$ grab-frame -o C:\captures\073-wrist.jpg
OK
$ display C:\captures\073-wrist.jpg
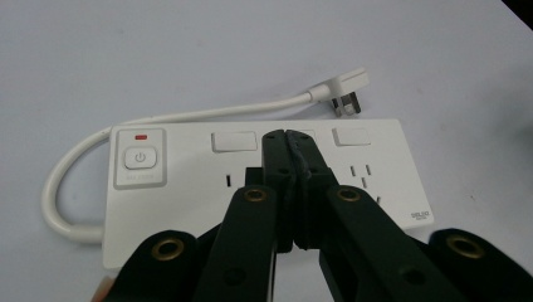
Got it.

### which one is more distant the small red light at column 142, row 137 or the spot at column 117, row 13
The spot at column 117, row 13

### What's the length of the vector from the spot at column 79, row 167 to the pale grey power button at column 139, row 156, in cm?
5.0 cm

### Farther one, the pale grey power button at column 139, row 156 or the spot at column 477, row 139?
The spot at column 477, row 139

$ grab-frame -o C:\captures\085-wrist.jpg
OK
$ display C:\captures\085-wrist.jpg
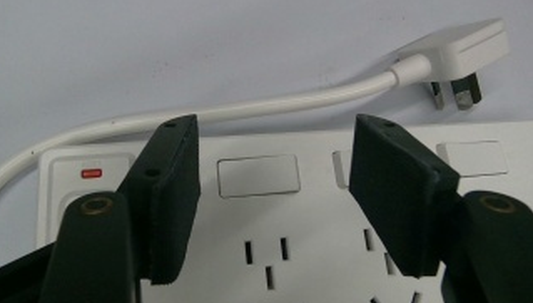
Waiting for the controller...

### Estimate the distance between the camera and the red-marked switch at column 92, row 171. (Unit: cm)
12.2 cm

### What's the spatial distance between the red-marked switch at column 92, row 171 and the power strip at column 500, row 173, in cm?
15.6 cm

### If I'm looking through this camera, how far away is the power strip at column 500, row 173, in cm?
14.9 cm

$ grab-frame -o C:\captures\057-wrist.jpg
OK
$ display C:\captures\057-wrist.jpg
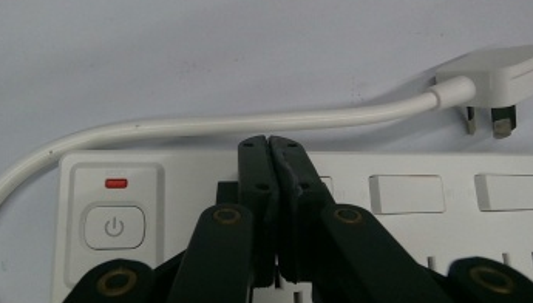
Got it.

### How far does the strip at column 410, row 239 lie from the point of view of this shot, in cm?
12.1 cm

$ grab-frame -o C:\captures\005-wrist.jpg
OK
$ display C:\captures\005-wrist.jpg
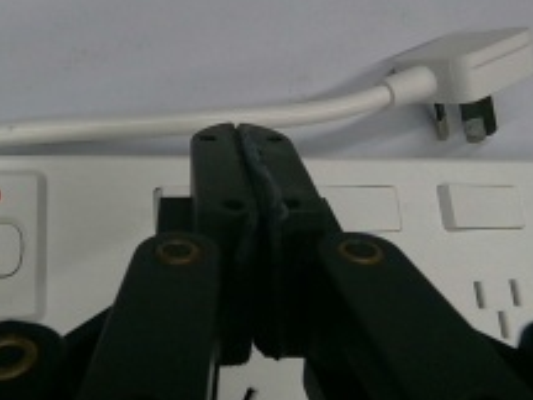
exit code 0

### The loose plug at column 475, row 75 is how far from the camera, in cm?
17.7 cm

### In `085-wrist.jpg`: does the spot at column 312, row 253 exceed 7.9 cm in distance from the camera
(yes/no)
Yes

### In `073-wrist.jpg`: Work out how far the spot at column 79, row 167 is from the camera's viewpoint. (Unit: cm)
17.8 cm

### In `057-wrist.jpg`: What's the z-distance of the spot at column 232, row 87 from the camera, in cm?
14.6 cm

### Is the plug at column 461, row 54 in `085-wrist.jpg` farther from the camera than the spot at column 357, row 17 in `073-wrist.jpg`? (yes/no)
No

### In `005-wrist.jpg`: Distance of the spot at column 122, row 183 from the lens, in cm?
14.1 cm

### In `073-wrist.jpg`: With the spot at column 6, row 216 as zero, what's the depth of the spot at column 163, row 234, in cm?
-9.6 cm

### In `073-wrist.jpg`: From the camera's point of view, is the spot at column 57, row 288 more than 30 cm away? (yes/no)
No

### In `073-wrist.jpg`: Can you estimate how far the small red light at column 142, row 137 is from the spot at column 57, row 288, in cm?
9.6 cm

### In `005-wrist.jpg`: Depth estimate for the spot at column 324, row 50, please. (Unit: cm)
20.1 cm

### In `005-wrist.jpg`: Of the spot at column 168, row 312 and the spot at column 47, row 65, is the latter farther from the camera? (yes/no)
Yes

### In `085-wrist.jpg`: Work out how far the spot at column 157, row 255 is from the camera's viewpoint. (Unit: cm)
7.3 cm

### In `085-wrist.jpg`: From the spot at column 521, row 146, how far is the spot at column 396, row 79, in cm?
5.8 cm

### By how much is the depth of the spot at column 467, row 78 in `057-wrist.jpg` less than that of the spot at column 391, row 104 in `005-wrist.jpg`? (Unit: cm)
3.7 cm

